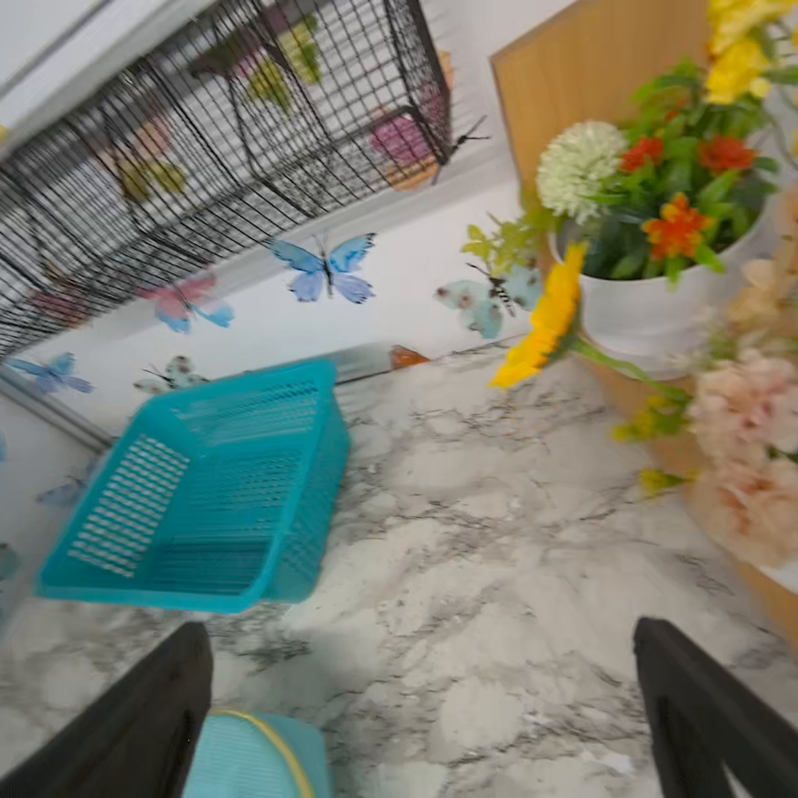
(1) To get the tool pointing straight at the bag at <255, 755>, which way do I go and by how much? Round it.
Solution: Left: 4 inches, down: 9 inches
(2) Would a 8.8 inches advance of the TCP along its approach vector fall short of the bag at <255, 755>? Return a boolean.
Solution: False
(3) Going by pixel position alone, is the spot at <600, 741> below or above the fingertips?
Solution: Below
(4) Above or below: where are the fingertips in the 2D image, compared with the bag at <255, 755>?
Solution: Above
